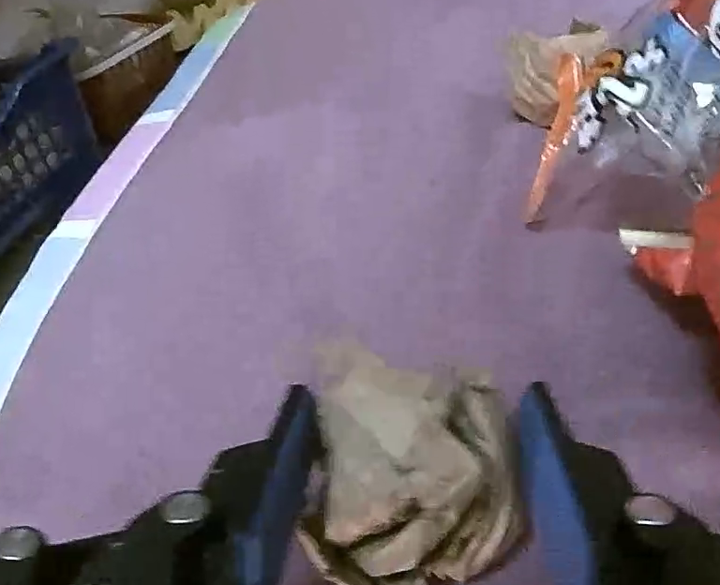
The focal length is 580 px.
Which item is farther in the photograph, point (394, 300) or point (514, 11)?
point (514, 11)

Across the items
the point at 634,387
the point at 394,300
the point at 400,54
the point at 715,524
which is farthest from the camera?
the point at 400,54

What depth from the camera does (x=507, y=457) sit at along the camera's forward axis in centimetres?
11.2

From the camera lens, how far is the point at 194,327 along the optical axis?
0.185 metres

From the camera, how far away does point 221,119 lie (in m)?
0.290

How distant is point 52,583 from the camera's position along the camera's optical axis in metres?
0.066

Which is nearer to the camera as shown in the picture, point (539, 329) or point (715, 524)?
point (715, 524)

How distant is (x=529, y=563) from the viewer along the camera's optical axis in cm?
11.1

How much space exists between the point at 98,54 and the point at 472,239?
1.337 feet

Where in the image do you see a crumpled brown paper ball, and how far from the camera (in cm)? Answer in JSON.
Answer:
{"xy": [416, 487], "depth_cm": 10.1}

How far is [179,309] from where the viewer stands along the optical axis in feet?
0.634

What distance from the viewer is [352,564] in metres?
0.108

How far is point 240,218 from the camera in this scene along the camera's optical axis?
22.2cm

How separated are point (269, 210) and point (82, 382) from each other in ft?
0.316

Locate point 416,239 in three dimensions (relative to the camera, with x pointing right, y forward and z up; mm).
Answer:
(19, 190, 17)

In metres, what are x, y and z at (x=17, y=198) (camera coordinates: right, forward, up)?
(-0.254, 0.369, 0.064)

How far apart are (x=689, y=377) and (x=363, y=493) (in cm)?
8.9

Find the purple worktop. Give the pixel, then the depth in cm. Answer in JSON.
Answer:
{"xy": [322, 187], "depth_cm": 22.4}

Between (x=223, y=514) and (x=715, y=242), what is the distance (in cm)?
9.7
